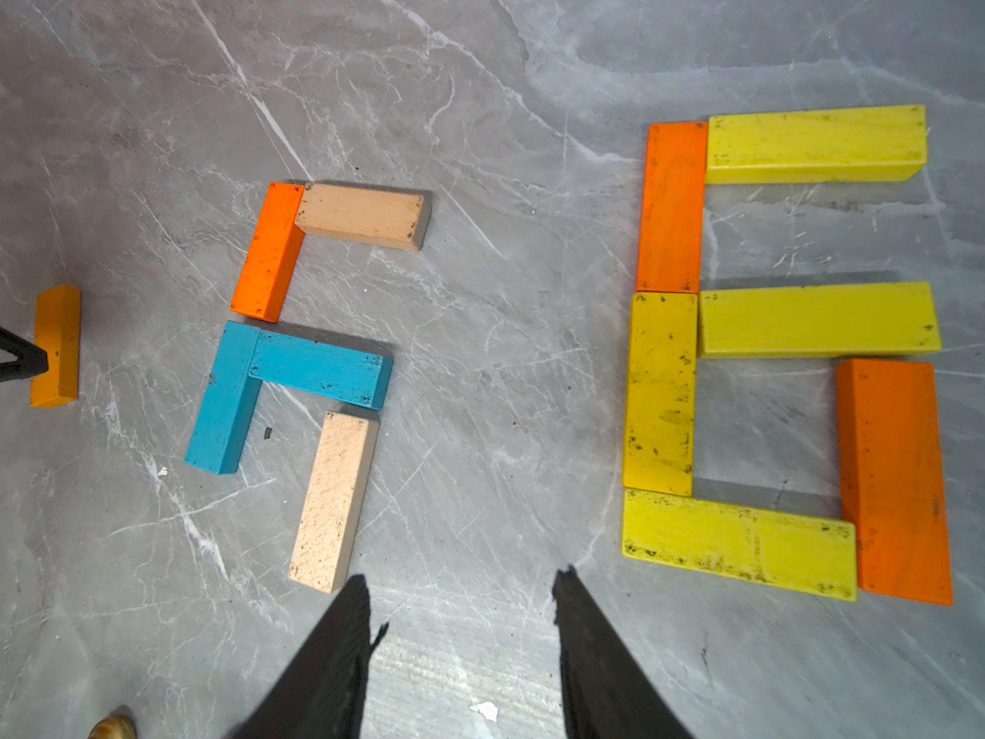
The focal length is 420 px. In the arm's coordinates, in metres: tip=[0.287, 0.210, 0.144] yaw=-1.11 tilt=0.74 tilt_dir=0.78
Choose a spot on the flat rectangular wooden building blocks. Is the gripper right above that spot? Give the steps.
Flat rectangular wooden building blocks: at (819, 321)
Going straight down, the gripper lands at: (535, 525)
Error right in the picture ~ 0.132 m
Error up in the picture ~ 0.088 m
Picture right, in the arm's axes = (cos(yaw), sin(yaw)) = (cos(-1.11), sin(-1.11)) = (0.445, -0.896)
Picture up, in the arm's axes = (-sin(yaw), cos(yaw)) = (0.896, 0.445)
Move = error right * picture right + error up * picture up = 0.132 * (0.445, -0.896) + 0.088 * (0.896, 0.445) = (0.138, -0.079) m
Goal = tip + move = (0.287, 0.210) + (0.138, -0.079) = (0.425, 0.131) m
Distance to move = sqrt(0.138**2 + (-0.079)**2) = 0.159 m
Lined up (within 0.02 m)? 0.159 >= 0.02, so no
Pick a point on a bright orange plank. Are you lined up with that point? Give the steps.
Bright orange plank: at (270, 250)
Going straight down, the gripper lands at: (535, 525)
Error right in the picture ~ -0.170 m
Error up in the picture ~ 0.157 m
Picture right, in the arm's axes = (cos(yaw), sin(yaw)) = (cos(-1.11), sin(-1.11)) = (0.445, -0.896)
Picture up, in the arm's axes = (-sin(yaw), cos(yaw)) = (0.896, 0.445)
Move = error right * picture right + error up * picture up = -0.170 * (0.445, -0.896) + 0.157 * (0.896, 0.445) = (0.065, 0.222) m
Goal = tip + move = (0.287, 0.210) + (0.065, 0.222) = (0.352, 0.432) m
Distance to move = sqrt(0.065**2 + 0.222**2) = 0.231 m
Lined up (within 0.02 m)? 0.231 >= 0.02, so no
